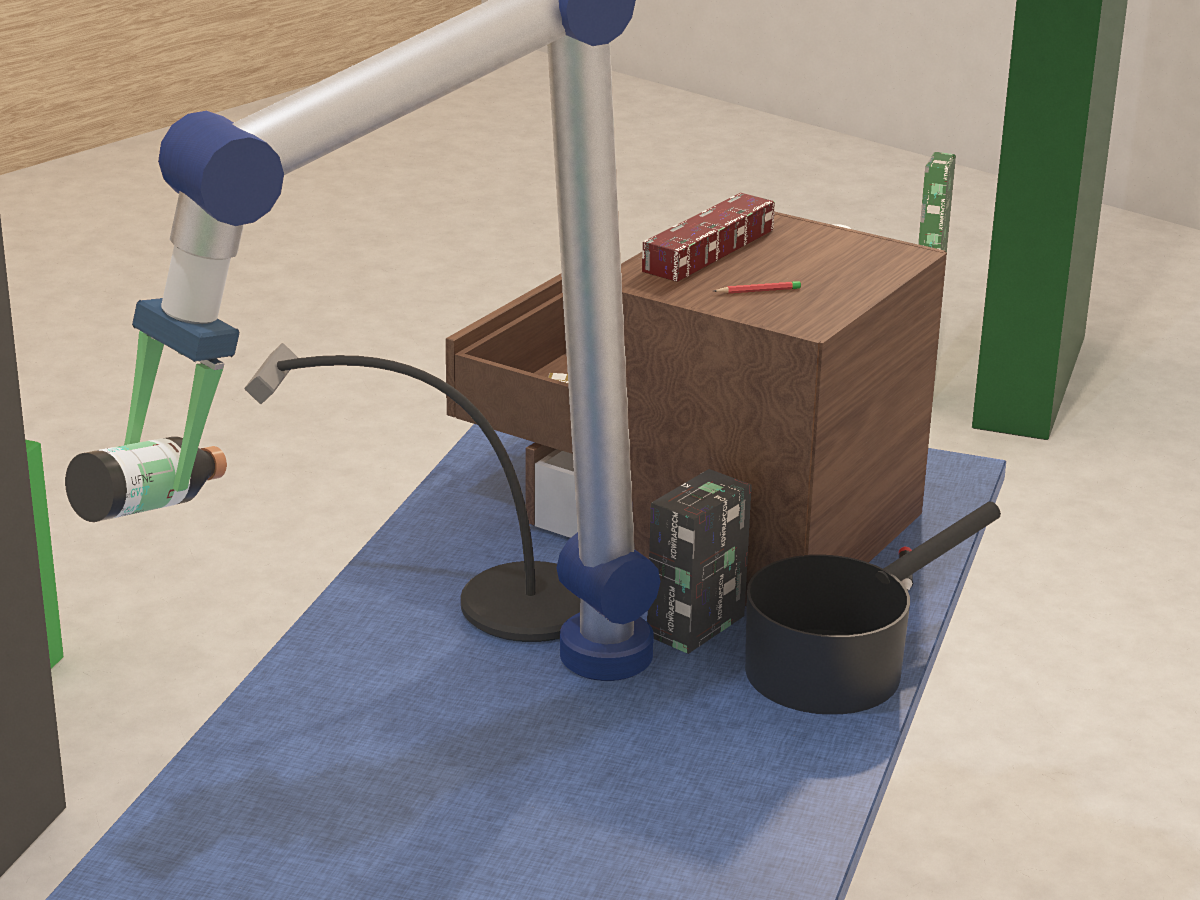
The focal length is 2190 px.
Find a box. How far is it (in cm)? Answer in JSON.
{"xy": [699, 559], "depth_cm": 231.9}
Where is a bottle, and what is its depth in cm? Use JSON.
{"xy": [136, 478], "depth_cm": 188.0}
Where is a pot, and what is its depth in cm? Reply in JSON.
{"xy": [837, 610], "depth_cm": 239.0}
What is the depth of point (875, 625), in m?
2.370
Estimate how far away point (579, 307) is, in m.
2.124
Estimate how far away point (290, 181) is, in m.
5.858
